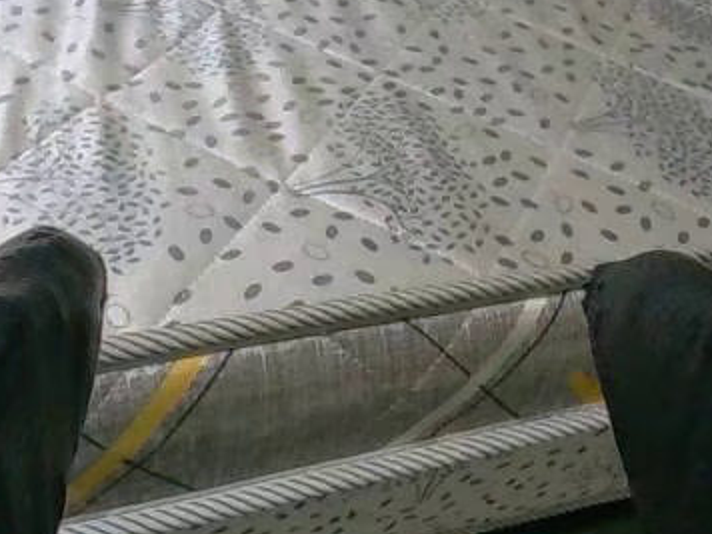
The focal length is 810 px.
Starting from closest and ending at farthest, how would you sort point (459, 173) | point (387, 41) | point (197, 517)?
1. point (197, 517)
2. point (459, 173)
3. point (387, 41)

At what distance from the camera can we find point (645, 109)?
17.84 inches

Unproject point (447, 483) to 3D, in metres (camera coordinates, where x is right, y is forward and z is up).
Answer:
(0.042, 0.392, -0.101)

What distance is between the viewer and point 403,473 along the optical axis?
35.8 centimetres

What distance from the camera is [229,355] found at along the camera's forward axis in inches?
11.81

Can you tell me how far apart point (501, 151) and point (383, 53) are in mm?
87

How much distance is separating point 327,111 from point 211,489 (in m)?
0.186

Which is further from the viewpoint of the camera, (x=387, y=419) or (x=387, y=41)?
(x=387, y=41)

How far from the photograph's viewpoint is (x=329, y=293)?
12.78 inches

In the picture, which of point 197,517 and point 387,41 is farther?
point 387,41

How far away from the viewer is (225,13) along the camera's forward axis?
0.433 metres

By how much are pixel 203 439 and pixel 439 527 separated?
0.189 m

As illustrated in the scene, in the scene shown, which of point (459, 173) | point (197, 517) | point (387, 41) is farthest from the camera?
point (387, 41)

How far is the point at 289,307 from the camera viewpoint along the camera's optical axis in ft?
1.036

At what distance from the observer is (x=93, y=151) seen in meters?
0.346

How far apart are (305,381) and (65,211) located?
11.9 cm

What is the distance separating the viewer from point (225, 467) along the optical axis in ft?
1.042

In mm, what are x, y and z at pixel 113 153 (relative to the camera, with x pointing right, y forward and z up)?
(-107, 347, 50)

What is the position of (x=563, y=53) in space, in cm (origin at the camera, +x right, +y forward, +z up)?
(11.7, 47.2, 12.2)

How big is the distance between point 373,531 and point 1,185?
0.799 ft

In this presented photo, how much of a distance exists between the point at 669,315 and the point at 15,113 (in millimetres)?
330

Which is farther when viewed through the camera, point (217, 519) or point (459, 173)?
point (459, 173)

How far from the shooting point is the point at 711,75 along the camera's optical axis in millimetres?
490
